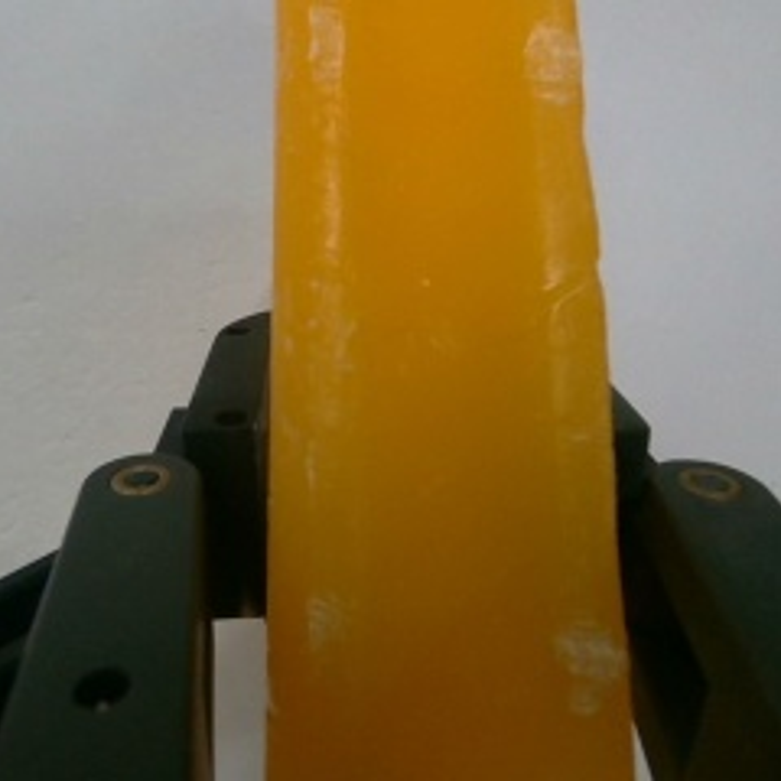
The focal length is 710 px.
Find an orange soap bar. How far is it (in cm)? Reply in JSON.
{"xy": [447, 636], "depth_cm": 6.8}
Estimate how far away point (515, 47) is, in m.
0.08
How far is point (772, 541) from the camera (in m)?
0.07
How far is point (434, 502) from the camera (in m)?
0.07
